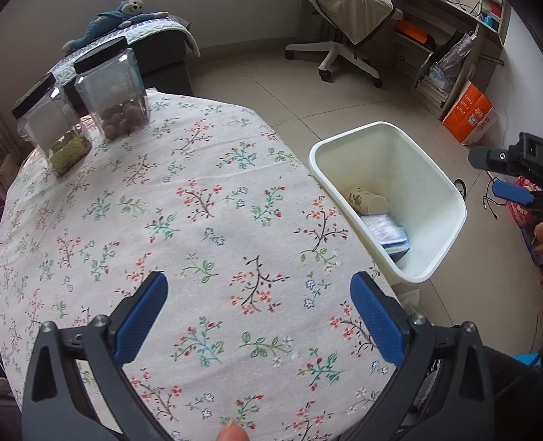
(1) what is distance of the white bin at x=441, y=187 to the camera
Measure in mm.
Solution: It's roughly 289 millimetres from the lens.
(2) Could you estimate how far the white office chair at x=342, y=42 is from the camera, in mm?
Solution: The depth is 886 millimetres.
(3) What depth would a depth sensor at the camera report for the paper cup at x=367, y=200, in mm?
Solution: Its depth is about 405 millimetres.
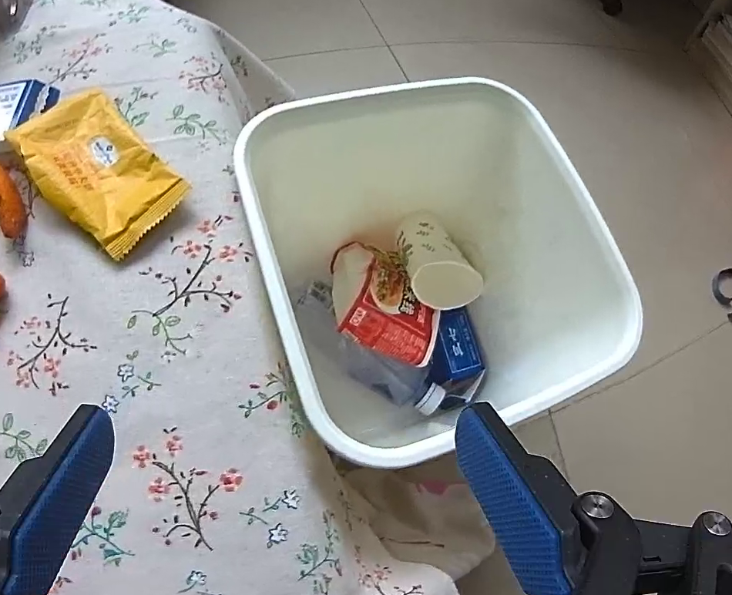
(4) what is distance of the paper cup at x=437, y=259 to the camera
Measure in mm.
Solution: It's roughly 410 millimetres from the lens.
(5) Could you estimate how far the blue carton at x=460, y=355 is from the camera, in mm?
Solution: The depth is 462 millimetres.
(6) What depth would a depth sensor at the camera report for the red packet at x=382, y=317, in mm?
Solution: Its depth is about 417 millimetres.
